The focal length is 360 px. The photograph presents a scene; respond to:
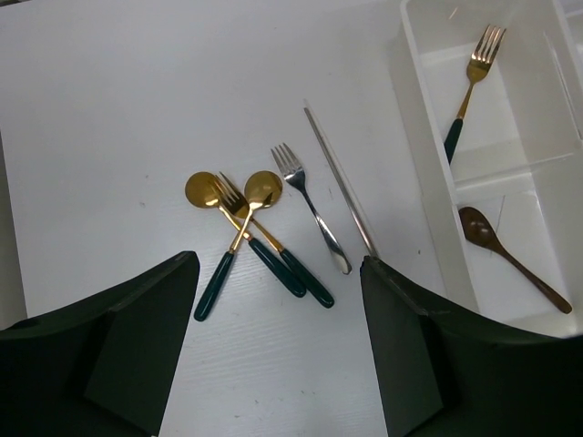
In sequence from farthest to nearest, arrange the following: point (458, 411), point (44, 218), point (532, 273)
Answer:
point (44, 218) > point (532, 273) > point (458, 411)

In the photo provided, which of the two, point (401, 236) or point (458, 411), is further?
point (401, 236)

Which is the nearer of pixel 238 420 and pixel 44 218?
pixel 238 420

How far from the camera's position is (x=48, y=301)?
0.41m

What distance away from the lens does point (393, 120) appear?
0.41m

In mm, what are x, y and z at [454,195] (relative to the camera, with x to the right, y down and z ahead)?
(145, -24, 318)

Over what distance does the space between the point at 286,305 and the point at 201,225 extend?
5.17 inches

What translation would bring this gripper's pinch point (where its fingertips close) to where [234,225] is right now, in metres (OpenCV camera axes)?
(-0.058, -0.013, 0.253)

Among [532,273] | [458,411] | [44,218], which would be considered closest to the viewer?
[458,411]

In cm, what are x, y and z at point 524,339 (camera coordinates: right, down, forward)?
(4.2, 2.1, 6.4)

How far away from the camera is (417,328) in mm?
82

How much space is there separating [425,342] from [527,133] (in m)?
0.41

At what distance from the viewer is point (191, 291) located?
14.6 cm

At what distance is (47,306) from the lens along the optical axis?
0.40 metres

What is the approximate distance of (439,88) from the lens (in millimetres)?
411

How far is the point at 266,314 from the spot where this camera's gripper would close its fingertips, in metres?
0.26

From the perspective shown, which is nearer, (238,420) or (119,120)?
(238,420)

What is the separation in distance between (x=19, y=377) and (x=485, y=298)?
425mm

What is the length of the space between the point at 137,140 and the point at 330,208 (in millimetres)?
239

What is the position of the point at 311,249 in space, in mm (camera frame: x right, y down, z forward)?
(22, 31, 401)

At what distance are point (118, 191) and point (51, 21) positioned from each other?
9.10 inches

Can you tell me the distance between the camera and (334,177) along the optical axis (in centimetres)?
40.8

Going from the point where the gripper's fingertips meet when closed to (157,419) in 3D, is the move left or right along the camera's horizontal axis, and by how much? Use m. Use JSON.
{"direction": "left", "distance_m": 0.035}

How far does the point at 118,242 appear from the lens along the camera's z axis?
408mm

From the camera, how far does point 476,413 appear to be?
0.201 feet

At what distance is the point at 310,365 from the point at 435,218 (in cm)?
20.8

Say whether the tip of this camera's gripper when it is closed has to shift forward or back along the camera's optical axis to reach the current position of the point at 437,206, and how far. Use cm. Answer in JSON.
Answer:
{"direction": "forward", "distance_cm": 21.0}
